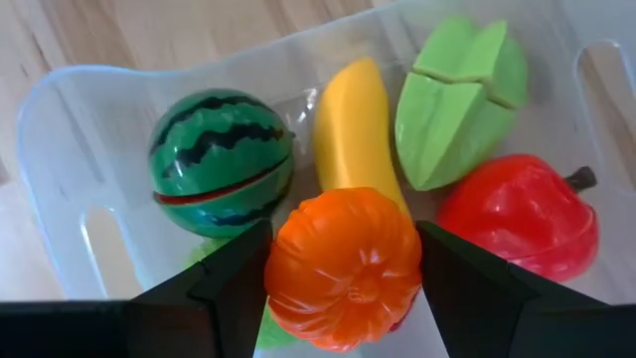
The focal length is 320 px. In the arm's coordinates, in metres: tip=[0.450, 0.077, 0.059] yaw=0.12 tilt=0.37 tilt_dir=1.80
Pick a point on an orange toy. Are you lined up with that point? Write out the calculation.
Orange toy: at (344, 268)
Going straight down, the gripper lands at: (349, 237)
Offset right in the image ≈ -0.003 m
Offset up in the image ≈ -0.006 m
Image right, in the arm's axes = (cos(yaw), sin(yaw)) = (cos(0.12), sin(0.12)) = (0.993, 0.120)
Image up, in the arm's axes = (-sin(yaw), cos(yaw)) = (-0.120, 0.993)
Move = offset right * image right + offset up * image up = -0.003 * (0.993, 0.120) + (-0.006) * (-0.120, 0.993) = (-0.002, -0.006) m
Target = tip + move = (0.450, 0.077) + (-0.002, -0.006) = (0.448, 0.071) m
Length of the move = sqrt((-0.002)^2 + (-0.006)^2) = 0.006 m
Lined up (within 0.02 m)? 0.006 < 0.02, so yes
